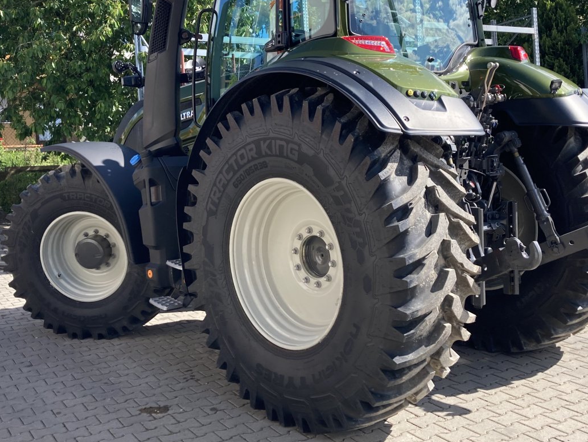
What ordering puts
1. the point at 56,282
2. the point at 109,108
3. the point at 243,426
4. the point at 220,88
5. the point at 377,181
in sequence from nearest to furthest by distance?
the point at 377,181
the point at 243,426
the point at 220,88
the point at 56,282
the point at 109,108

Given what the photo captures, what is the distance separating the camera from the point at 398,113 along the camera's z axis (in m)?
3.09

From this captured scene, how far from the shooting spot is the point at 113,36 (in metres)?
10.3

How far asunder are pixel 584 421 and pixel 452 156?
59.5 inches

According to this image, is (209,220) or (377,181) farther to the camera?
(209,220)

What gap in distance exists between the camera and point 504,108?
166 inches

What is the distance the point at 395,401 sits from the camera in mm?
3234

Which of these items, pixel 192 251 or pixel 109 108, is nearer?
pixel 192 251

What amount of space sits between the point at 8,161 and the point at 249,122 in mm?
14901

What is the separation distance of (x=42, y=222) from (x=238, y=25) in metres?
2.26

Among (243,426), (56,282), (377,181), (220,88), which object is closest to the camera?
(377,181)

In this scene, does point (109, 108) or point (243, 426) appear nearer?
point (243, 426)

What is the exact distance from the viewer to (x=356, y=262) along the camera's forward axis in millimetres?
3185

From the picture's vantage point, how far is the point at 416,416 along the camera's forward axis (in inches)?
150

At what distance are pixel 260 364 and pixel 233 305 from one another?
1.16 feet

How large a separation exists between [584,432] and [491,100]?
190 centimetres

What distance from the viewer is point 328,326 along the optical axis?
3.56m

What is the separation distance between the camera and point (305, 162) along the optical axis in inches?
133

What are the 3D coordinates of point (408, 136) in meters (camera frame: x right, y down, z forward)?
(0.52, -0.38, 3.23)

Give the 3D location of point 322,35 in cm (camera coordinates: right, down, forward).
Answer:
(15, -101, 384)

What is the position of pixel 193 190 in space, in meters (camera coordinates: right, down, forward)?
(-0.57, -0.17, 4.01)

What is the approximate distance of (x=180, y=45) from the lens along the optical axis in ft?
15.7

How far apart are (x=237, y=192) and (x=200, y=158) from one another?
601 mm
